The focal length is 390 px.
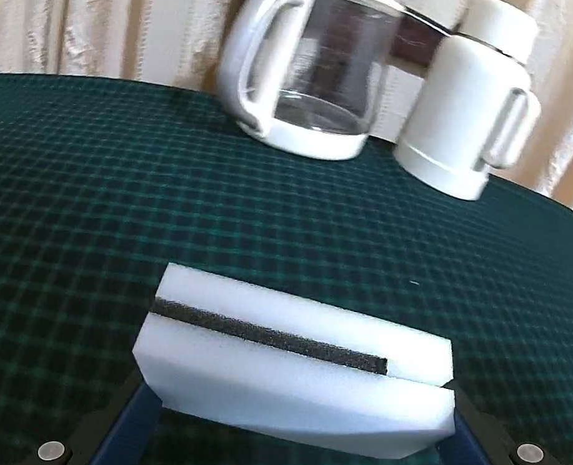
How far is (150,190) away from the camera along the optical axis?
0.890ft

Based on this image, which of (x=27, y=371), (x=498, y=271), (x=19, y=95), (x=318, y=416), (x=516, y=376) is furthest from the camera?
(x=19, y=95)

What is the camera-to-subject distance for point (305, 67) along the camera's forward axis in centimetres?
34.8

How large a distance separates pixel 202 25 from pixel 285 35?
0.760 feet

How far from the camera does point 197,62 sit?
52.0cm

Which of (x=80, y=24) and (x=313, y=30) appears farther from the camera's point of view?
(x=80, y=24)

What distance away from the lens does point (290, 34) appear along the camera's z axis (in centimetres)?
32.3

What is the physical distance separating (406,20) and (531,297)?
499 millimetres

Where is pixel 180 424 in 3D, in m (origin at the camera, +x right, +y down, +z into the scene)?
(-0.045, 0.079, 0.142)

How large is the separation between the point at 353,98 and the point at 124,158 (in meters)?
0.233

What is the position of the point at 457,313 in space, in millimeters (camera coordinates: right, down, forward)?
(121, 55, 252)

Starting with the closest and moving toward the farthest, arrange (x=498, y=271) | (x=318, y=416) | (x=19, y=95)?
(x=318, y=416)
(x=498, y=271)
(x=19, y=95)

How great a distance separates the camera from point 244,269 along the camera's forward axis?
0.230 metres

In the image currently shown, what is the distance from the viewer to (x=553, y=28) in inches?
21.67

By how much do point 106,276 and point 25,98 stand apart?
0.321 m

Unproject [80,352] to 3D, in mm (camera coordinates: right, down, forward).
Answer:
(-96, 53, 154)

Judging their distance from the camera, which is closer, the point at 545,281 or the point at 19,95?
the point at 545,281

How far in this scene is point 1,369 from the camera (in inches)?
5.18

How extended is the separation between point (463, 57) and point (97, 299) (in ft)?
1.351

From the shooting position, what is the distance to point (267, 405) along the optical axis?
0.092m

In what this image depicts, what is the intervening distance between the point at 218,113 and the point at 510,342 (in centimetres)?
37.4

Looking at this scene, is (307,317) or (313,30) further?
(313,30)

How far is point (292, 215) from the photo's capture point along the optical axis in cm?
29.2
